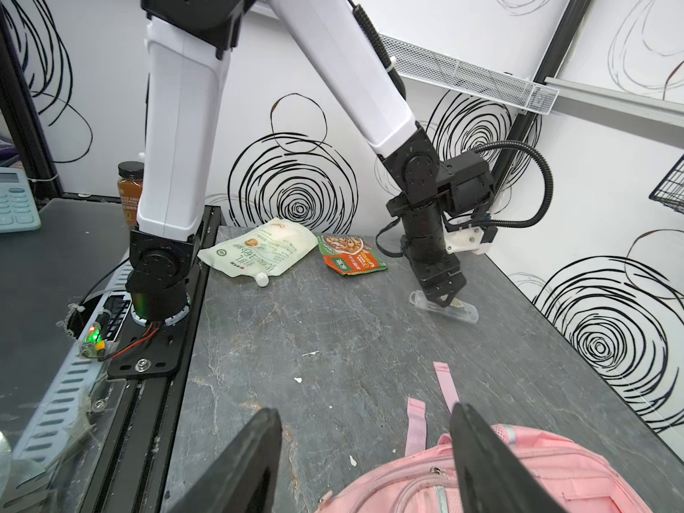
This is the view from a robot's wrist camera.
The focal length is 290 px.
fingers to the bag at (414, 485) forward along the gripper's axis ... 6.1 centimeters
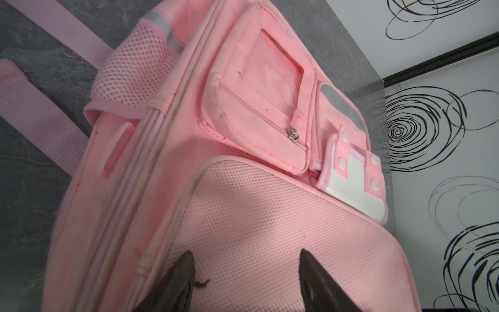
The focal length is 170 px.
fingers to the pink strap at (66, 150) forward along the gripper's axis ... 6.2 centimeters
